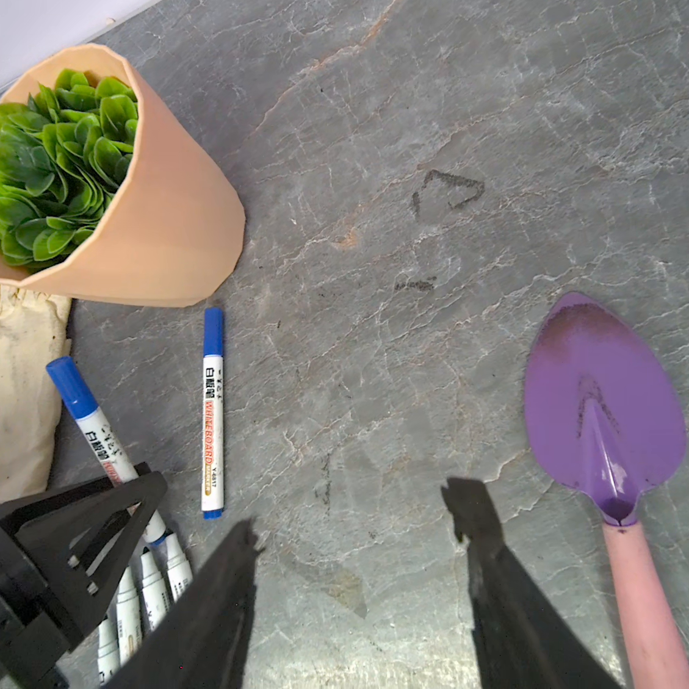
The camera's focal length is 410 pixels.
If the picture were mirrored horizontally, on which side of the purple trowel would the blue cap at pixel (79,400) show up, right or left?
right

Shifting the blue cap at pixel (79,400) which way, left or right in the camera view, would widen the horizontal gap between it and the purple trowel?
left

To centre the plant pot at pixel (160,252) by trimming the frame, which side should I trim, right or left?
right

